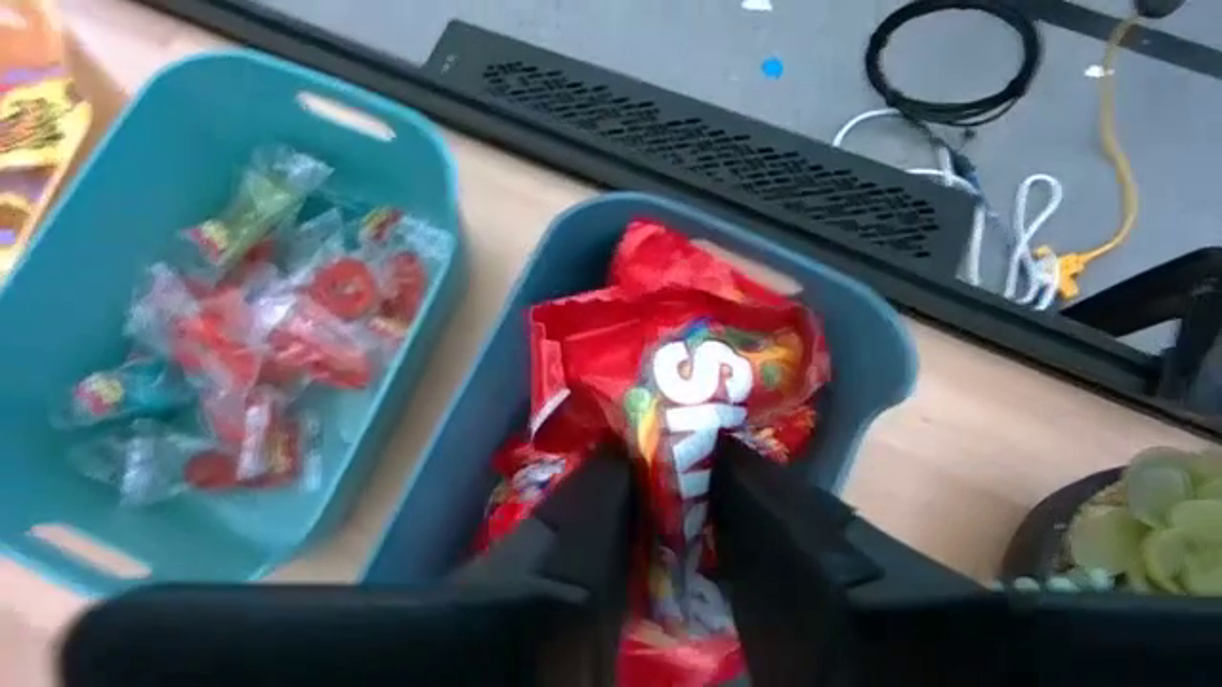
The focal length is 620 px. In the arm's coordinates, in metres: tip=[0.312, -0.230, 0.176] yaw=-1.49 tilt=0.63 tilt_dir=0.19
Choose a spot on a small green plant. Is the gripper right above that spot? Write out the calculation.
Small green plant: at (1142, 535)
Going straight down, the gripper lands at: (671, 452)
Offset right in the image: about 0.160 m
Offset up in the image: about -0.017 m
Image right, in the arm's axes = (cos(yaw), sin(yaw)) = (cos(-1.49), sin(-1.49)) = (0.081, -0.997)
Image up, in the arm's axes = (-sin(yaw), cos(yaw)) = (0.997, 0.081)
Move = offset right * image right + offset up * image up = 0.160 * (0.081, -0.997) + (-0.017) * (0.997, 0.081) = (-0.004, -0.161) m
Target = tip + move = (0.312, -0.230) + (-0.004, -0.161) = (0.308, -0.391) m
Distance to move = sqrt((-0.004)^2 + (-0.161)^2) = 0.161 m
Lined up (within 0.02 m)? 0.161 >= 0.02, so no
